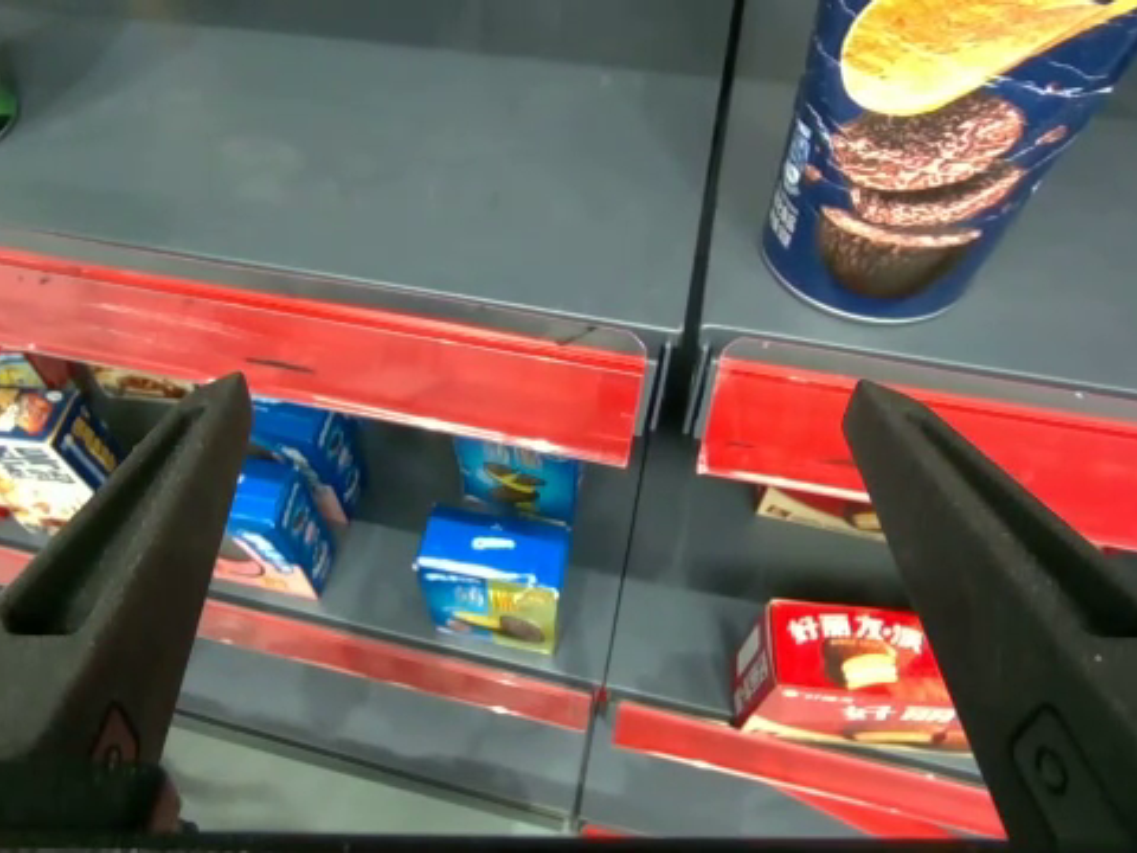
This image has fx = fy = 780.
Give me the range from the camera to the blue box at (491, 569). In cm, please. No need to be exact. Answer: approx. 51 centimetres
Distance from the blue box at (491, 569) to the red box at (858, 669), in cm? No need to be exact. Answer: approx. 24 centimetres
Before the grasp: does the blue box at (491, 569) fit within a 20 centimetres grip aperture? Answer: yes
